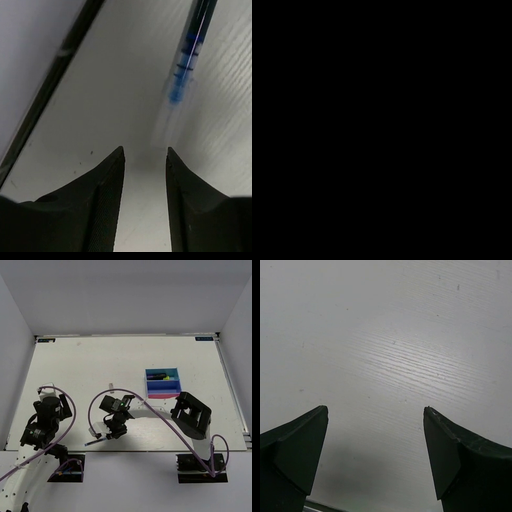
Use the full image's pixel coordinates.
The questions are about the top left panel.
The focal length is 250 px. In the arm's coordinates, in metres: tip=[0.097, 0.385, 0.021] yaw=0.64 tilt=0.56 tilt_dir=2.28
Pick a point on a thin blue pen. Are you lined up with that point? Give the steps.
Thin blue pen: pixel (190, 62)
Spot straight below the gripper: (145, 147)
Offset right in the image ≈ 0.025 m
Offset up in the image ≈ 0.051 m
Image right, in the arm's axes = (cos(yaw), sin(yaw)) = (cos(0.64), sin(0.64)) = (0.802, 0.597)
Image up, in the arm's axes = (-sin(yaw), cos(yaw)) = (-0.597, 0.802)
Move = offset right × image right + offset up × image up = 0.025 × (0.802, 0.597) + 0.051 × (-0.597, 0.802) = (-0.010, 0.056) m
Target = tip + move = (0.097, 0.385) + (-0.010, 0.056) = (0.087, 0.441) m
Length of the move = √((-0.010)² + 0.056²) = 0.057 m
Lined up (within 0.02 m)? 0.057 ≥ 0.02, so no
